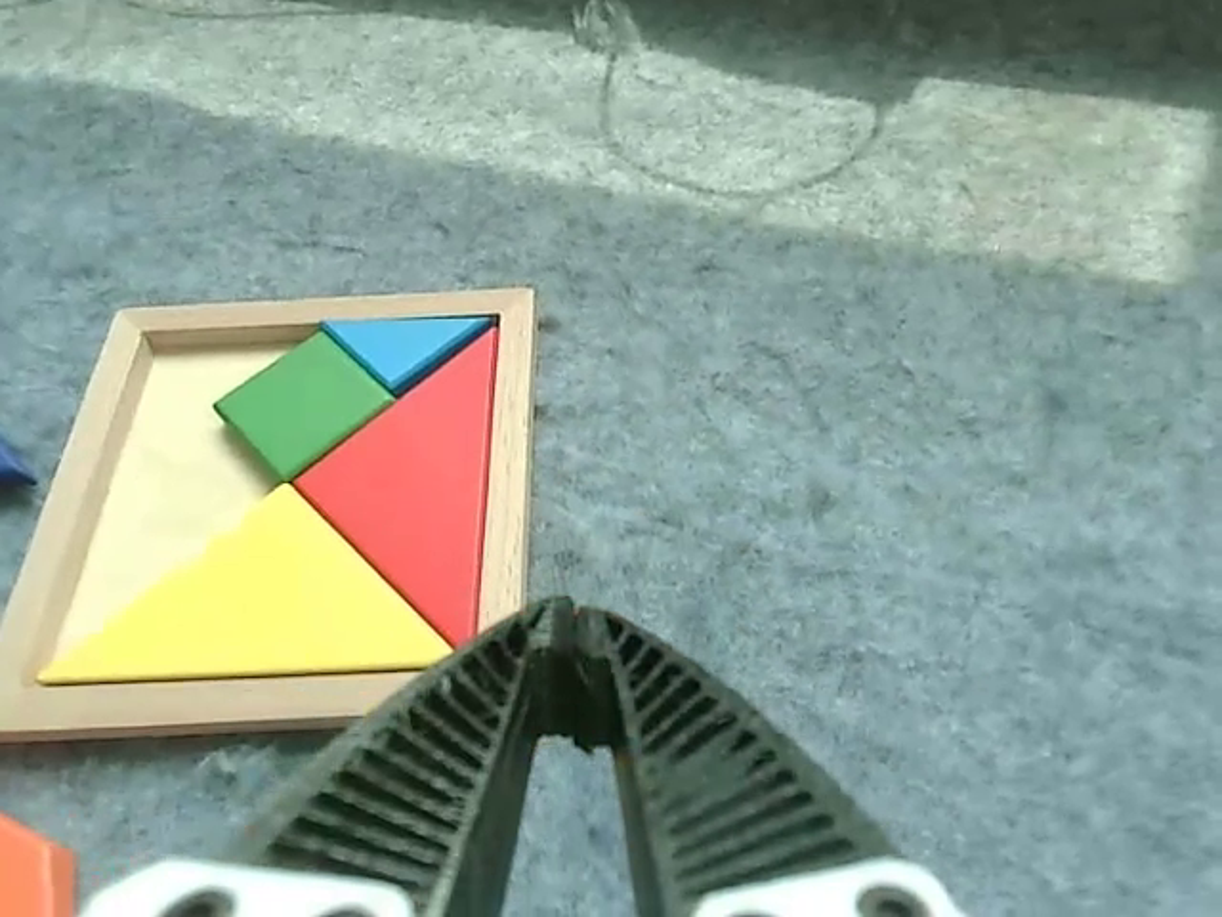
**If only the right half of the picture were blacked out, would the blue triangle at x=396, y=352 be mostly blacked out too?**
no

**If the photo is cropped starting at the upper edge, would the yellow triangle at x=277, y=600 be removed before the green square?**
no

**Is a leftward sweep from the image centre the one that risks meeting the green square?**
yes

